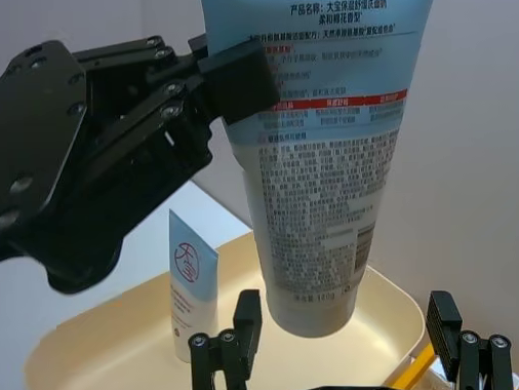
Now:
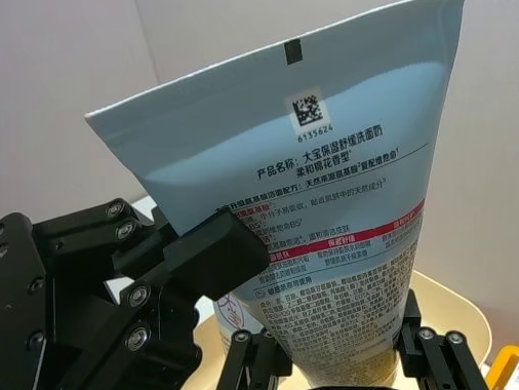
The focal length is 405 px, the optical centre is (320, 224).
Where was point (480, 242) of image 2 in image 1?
[429, 239]
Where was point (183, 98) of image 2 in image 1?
out of view
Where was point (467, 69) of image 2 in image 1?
[441, 75]
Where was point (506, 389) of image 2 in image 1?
[433, 369]
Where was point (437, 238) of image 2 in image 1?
[391, 232]
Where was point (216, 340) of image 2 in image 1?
[164, 299]
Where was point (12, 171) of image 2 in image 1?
out of view
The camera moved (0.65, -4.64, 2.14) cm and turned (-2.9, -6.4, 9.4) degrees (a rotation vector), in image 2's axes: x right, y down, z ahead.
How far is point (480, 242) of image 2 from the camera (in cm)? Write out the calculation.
Match in image 1: (429, 239)
Lens distortion: small
Without the rotation = (429, 239) rotated by (2.9, 6.4, -9.4) degrees = (478, 196)
Disparity in y = 196 - 242 = -46 px
Pixels from centre = 196 - 224 = -28 px
Depth = (focal length * move down - pixels from centre * move ahead) / disparity = (405 * (-4.64) - (-28) * 2.14) / (-46) = (-1879.2 - (-59.92)) / (-46) = -1819.28 / (-46) = 39.5 cm
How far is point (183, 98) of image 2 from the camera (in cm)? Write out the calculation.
Match in image 1: out of view, so can't triangulate
Depth by eye: about 7.3 cm
